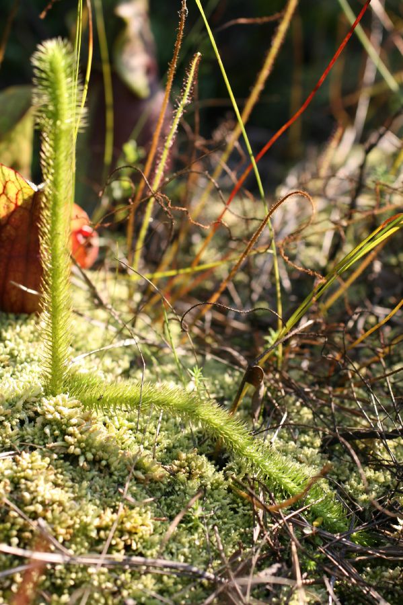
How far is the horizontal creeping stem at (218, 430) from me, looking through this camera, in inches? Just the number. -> 12.5
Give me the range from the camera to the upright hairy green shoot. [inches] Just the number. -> 11.1
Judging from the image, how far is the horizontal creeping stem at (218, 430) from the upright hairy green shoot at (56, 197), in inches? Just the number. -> 4.5
